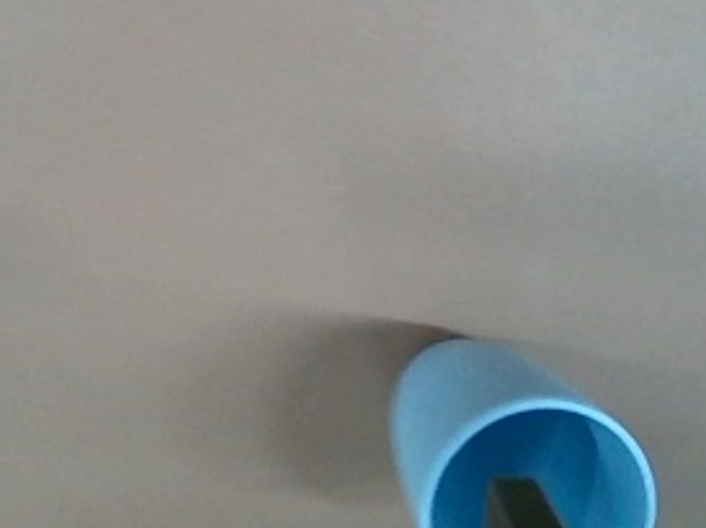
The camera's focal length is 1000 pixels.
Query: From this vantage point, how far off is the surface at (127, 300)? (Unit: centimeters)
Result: 40.0
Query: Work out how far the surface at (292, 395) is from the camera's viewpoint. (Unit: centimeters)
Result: 41.9
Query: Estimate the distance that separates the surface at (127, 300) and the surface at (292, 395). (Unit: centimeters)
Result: 7.9
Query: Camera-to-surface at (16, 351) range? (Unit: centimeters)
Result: 39.7
